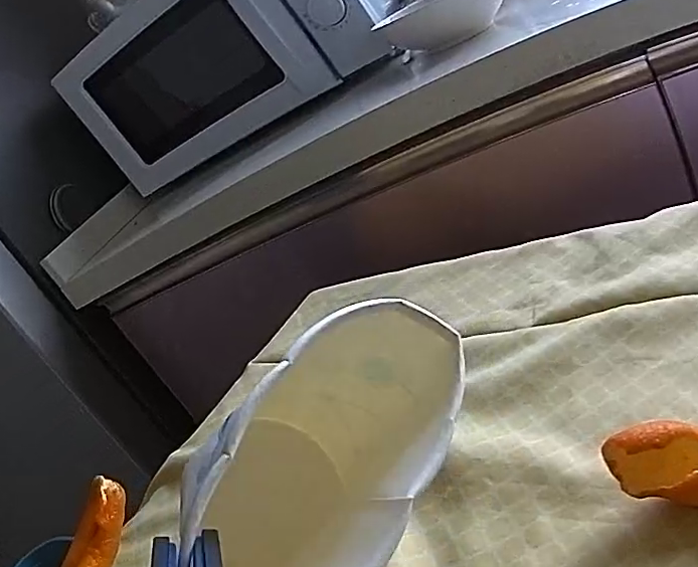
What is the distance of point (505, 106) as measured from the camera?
555 mm

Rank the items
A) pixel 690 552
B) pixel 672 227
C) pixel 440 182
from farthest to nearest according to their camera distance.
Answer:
pixel 440 182
pixel 672 227
pixel 690 552

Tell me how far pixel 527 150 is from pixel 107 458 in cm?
68.5

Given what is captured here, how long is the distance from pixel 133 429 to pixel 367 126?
1.767 ft

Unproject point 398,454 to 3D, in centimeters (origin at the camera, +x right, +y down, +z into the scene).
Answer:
(1.4, 4.4, 15.8)

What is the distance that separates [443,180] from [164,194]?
487 mm

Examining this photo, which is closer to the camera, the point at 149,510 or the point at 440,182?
the point at 149,510

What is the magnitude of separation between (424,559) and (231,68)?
70.8 cm

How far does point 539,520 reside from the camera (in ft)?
0.703

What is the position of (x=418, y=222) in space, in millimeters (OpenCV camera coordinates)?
(72, -62, 627)

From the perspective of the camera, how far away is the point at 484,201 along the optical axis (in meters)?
0.600

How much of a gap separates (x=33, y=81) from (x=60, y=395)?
53.4cm

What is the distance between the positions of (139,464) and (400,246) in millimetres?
483

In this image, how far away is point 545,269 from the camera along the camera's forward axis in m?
0.357

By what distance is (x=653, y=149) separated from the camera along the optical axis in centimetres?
53.2

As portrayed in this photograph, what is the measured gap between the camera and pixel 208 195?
67.6 centimetres

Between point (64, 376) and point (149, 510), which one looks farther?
point (64, 376)

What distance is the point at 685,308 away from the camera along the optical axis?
10.39 inches

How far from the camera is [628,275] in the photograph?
303 mm

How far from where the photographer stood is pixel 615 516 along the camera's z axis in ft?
0.652

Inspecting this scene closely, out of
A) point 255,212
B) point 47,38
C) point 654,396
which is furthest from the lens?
point 47,38

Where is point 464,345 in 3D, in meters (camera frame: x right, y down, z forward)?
(0.064, 0.032, 0.335)

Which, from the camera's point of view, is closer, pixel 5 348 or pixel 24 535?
pixel 5 348
